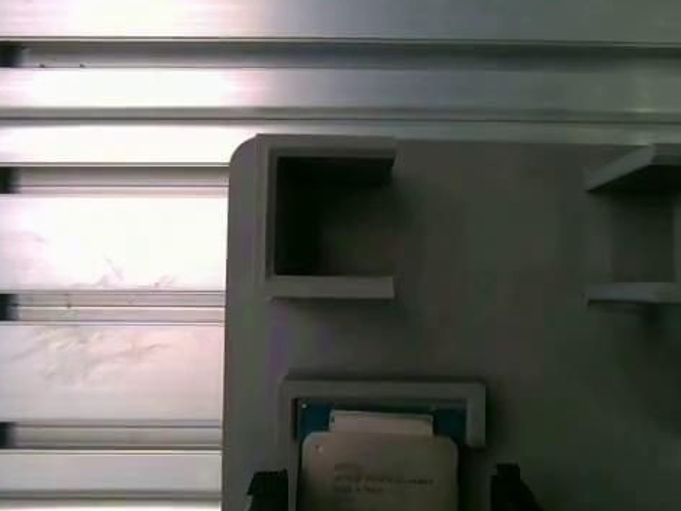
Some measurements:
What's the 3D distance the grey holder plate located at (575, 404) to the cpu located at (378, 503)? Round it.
Close to 7 centimetres.

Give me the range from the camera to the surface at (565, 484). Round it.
About 17 centimetres.

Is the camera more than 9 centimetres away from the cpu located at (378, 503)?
Yes.

